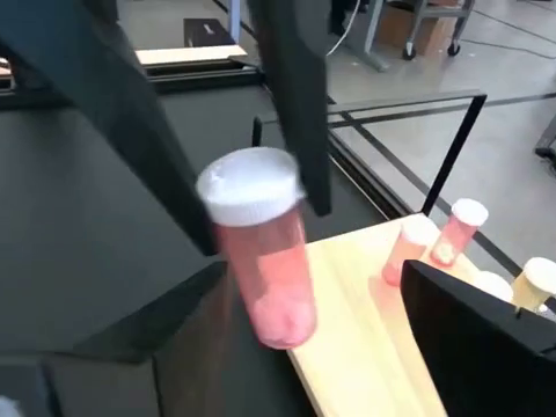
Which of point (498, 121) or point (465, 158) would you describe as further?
point (498, 121)

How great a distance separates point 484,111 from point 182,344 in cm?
320.4

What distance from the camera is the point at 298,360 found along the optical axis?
0.26m

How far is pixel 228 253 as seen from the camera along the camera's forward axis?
3.87 inches

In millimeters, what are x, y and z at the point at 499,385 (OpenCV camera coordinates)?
(39, 31, 65)

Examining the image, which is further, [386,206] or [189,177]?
[386,206]

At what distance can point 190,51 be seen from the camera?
740mm

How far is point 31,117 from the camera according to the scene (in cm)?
51.7

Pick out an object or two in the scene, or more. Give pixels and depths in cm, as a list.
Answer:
- wooden shelf (361, 304): 30.0 cm
- pink bottle (268, 272): 10.0 cm

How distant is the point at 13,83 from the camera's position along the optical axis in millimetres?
537

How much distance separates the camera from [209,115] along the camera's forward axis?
1.890ft

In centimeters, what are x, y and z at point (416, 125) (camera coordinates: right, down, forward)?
(91.5, -54.9, 247.4)

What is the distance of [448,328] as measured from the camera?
0.263ft

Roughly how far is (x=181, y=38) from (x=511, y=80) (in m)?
2.85

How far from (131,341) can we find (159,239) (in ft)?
1.12

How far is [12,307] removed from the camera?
0.31 m

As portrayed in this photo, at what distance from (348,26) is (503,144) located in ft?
5.48

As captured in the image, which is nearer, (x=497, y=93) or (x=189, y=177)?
(x=189, y=177)
